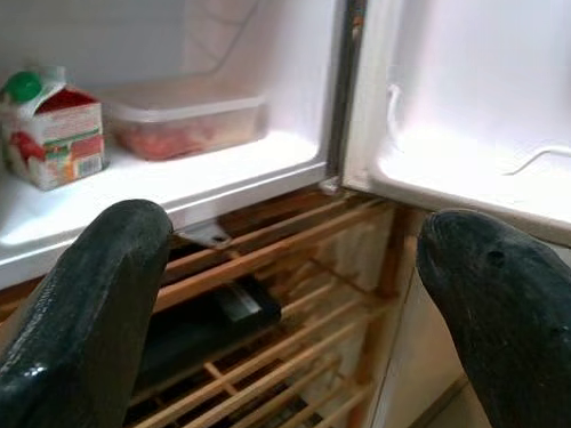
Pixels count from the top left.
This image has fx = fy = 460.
the carton - width	9.5 cm
the carton depth estimate	41.4 cm
